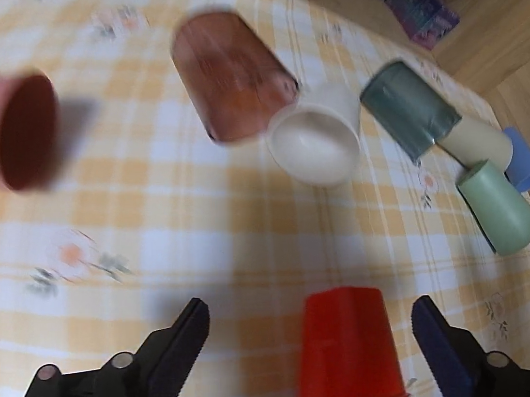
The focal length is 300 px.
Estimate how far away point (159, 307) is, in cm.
14.9
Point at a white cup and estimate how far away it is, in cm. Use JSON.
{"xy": [314, 134], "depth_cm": 20.6}
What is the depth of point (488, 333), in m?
0.26
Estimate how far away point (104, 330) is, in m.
0.13
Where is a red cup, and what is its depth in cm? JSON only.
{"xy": [349, 363], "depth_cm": 13.3}
